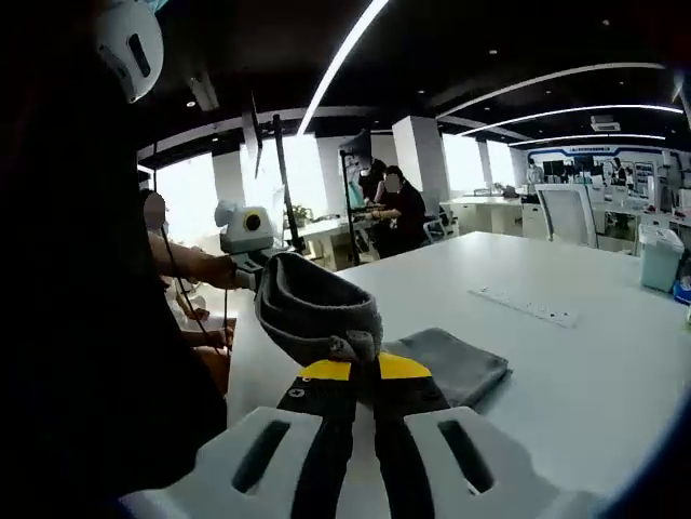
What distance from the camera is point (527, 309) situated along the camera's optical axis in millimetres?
374

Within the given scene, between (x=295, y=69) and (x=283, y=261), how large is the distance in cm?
343.0

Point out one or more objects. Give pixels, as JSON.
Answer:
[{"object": "white table", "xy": [583, 368]}]

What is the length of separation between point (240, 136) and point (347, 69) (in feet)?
8.327

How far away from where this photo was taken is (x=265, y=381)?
32.3 cm

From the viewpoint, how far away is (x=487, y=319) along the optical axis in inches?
15.29

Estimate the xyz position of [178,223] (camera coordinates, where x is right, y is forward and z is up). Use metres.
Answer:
(-3.492, 3.458, 0.570)

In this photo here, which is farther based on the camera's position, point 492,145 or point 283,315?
point 492,145

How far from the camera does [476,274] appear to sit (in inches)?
24.12

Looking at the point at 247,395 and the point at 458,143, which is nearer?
the point at 247,395

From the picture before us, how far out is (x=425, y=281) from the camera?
64.1 centimetres

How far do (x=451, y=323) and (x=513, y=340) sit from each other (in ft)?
0.434

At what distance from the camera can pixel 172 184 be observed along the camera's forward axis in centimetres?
330.9

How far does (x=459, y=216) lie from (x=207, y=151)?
4840 mm

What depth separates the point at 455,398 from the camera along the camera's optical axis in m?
0.229

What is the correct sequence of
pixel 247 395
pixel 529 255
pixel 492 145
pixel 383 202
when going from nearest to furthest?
pixel 247 395, pixel 529 255, pixel 383 202, pixel 492 145

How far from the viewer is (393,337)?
40.7 centimetres

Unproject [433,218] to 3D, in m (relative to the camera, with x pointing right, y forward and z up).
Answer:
(0.821, 2.362, 0.361)
